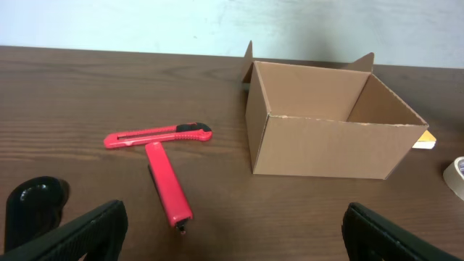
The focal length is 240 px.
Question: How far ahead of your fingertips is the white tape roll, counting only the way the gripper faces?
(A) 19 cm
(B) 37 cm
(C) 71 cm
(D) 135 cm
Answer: A

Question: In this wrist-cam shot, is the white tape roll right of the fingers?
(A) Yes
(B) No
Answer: A

